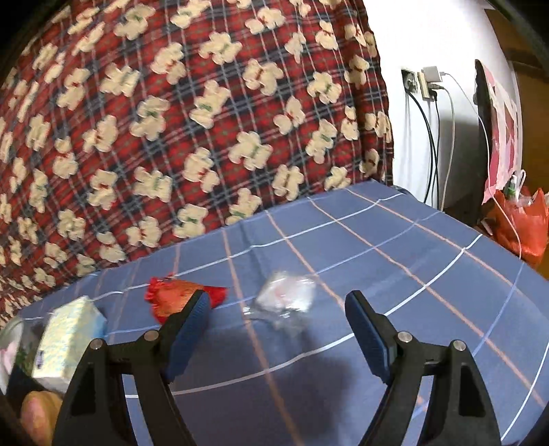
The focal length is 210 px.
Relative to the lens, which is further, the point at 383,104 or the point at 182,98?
the point at 383,104

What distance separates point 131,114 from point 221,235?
0.907 feet

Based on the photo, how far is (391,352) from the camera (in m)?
0.063

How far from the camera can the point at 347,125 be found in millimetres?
396

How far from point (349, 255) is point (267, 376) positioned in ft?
0.579

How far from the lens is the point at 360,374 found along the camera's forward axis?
0.425ft

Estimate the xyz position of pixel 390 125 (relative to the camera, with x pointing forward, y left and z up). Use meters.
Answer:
(0.401, -0.273, 0.268)

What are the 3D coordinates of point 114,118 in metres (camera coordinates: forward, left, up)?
(0.232, 0.273, 0.197)

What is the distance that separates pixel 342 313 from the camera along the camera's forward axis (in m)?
0.187

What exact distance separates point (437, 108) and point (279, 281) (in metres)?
0.729

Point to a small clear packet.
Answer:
(284, 302)

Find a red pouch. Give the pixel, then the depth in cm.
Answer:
(178, 295), 20.0 cm

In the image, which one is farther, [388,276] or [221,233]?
[221,233]

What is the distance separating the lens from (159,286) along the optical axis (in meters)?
0.229

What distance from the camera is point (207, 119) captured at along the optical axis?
0.310 metres

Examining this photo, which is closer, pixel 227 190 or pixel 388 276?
pixel 388 276

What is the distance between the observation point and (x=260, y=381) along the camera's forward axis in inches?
5.58

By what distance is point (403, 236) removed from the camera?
0.866ft

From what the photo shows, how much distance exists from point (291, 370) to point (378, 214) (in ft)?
0.929

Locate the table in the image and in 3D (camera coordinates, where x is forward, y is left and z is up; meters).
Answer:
(394, 240), at (0.262, -0.163, -0.006)
